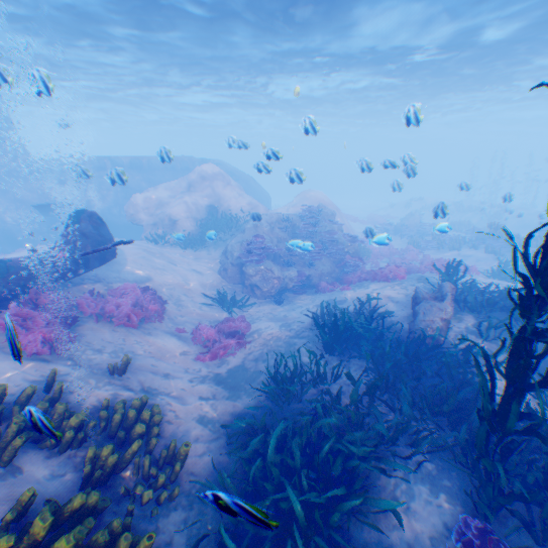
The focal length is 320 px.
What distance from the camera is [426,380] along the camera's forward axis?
795cm

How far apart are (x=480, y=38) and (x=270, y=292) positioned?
770 inches

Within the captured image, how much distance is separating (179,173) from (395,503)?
27728mm

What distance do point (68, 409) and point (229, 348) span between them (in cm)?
510

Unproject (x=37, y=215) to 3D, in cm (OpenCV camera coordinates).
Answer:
(-1580, -387, 2191)

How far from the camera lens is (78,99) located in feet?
116

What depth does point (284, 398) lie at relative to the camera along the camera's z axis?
7167 millimetres

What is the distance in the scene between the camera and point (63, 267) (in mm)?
9494

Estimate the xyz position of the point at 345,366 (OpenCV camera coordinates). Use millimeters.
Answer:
(1952, 2536, 8658)

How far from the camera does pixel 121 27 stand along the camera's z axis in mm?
17849

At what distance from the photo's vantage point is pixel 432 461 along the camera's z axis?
590 centimetres

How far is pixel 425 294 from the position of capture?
10119 mm

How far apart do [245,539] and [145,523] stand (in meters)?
1.52

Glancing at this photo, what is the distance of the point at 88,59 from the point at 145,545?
92.9 ft

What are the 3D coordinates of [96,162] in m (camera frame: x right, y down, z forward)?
(-13.13, -8.16, 24.34)

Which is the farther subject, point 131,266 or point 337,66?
point 337,66

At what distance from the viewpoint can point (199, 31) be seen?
18.4m

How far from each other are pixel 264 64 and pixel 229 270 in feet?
55.6

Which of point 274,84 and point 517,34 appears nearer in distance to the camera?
point 517,34

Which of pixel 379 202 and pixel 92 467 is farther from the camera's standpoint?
pixel 379 202

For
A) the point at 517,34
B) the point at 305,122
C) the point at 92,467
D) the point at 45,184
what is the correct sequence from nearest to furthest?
the point at 92,467
the point at 305,122
the point at 517,34
the point at 45,184

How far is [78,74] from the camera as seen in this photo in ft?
86.1

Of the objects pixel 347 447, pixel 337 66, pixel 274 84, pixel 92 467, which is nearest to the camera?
pixel 92 467
